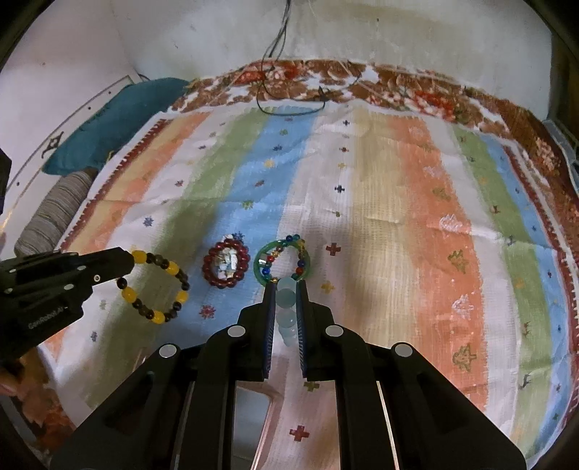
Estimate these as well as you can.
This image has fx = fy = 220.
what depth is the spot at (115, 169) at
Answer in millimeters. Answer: 526
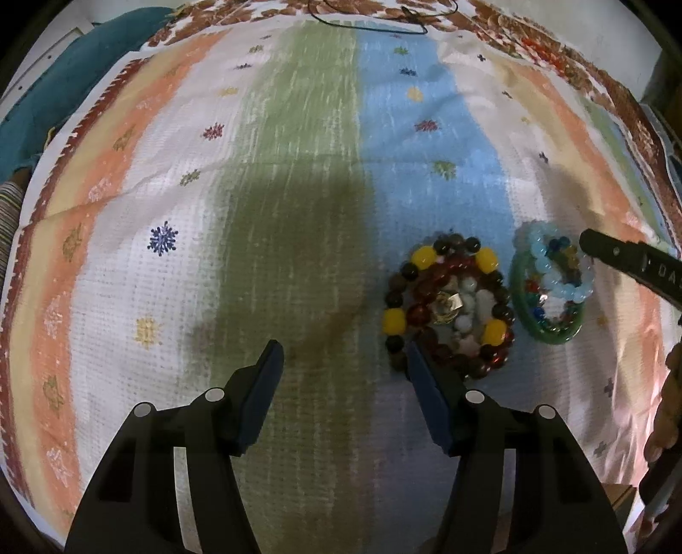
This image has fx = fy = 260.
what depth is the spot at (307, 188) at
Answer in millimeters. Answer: 160
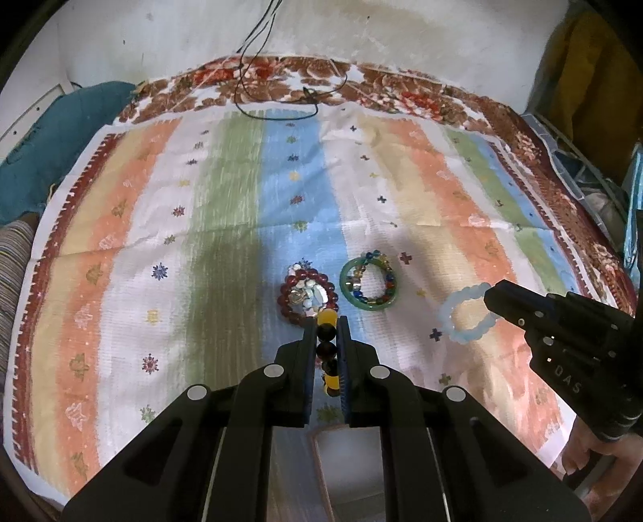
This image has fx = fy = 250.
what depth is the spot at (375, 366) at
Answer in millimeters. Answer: 80
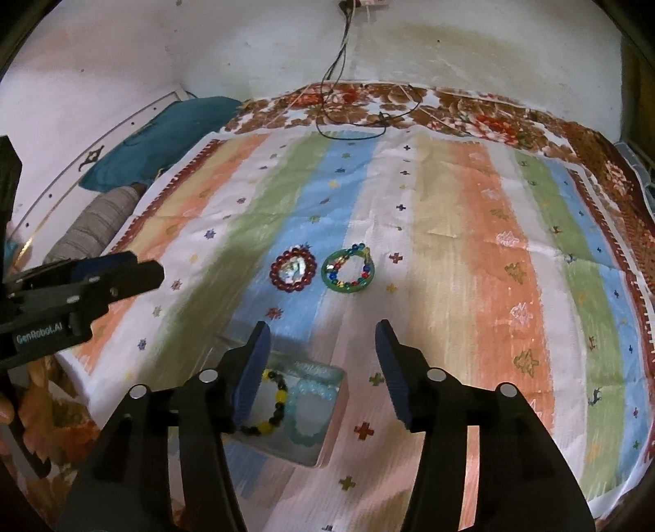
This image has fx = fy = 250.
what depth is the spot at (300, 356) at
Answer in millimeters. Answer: 277
